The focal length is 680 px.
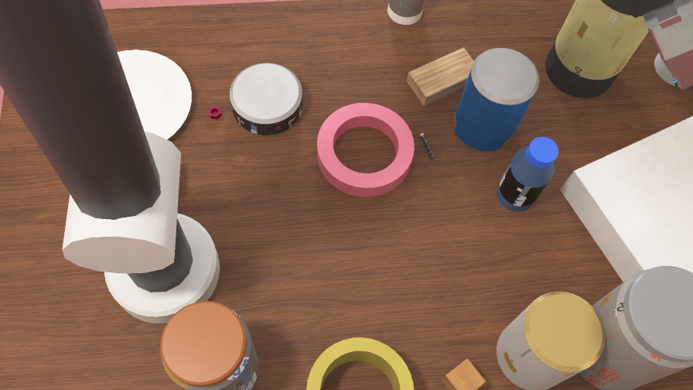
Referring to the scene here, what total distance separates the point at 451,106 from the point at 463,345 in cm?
29.6

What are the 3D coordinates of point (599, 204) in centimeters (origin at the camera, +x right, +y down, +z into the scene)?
(27.4, 1.0, 73.4)

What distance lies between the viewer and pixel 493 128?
0.76m

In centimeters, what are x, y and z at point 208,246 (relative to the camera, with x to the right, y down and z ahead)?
(-14.4, 5.4, 70.8)

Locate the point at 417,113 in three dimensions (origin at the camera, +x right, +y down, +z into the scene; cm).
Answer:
(8.7, -10.0, 83.1)

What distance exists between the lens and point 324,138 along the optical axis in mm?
782

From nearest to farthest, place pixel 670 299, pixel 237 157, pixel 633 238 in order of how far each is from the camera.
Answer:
pixel 670 299, pixel 633 238, pixel 237 157

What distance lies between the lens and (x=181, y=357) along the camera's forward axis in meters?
0.57

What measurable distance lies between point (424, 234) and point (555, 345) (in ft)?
0.68

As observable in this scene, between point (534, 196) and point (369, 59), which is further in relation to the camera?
point (369, 59)

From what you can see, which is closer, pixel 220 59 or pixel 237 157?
pixel 237 157

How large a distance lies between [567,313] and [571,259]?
0.15 m

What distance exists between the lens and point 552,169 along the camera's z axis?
0.71 metres

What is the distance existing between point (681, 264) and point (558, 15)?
37.7cm

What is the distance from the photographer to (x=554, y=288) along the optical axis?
0.74m

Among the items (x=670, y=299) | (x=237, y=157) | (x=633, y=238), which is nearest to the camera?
(x=670, y=299)

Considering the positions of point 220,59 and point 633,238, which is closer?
point 633,238

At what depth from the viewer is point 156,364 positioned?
27.10 inches

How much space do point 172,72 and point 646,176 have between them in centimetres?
56.4

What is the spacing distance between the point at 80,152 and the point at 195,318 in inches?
8.33

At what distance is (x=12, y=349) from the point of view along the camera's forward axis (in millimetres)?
688

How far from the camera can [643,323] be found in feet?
1.88
